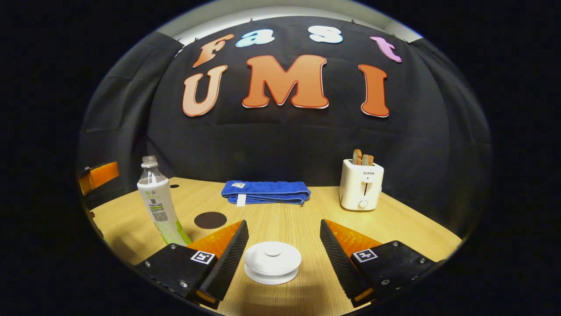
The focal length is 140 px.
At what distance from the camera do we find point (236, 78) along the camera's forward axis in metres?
0.529

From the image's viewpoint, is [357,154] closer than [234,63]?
Yes

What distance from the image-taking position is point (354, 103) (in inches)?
20.22

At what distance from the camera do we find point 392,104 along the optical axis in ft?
1.539

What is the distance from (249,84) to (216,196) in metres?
0.567

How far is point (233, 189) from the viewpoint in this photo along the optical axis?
53.9cm

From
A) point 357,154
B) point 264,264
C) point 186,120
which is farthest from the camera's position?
point 186,120

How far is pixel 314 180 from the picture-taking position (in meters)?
0.641

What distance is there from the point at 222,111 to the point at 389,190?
0.961m

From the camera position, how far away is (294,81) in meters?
0.516

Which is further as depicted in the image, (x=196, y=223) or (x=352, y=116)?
(x=352, y=116)

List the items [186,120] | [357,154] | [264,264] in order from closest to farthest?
[264,264], [357,154], [186,120]

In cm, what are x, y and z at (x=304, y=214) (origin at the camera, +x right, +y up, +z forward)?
(7.1, -18.0, 39.4)

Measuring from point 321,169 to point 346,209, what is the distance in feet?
0.838

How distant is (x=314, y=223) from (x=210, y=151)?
588 millimetres

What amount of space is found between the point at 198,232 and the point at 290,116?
0.568 metres

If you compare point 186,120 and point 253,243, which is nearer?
point 253,243

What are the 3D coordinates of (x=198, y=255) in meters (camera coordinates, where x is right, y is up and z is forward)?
(-0.055, -0.070, 0.061)

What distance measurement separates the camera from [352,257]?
0.063 metres

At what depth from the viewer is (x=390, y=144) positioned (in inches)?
21.12

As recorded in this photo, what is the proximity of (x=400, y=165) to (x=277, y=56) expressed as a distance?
86.7 cm

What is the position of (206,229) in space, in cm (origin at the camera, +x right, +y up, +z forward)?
(-18.7, -19.2, 27.9)

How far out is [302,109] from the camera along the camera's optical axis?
0.554 m
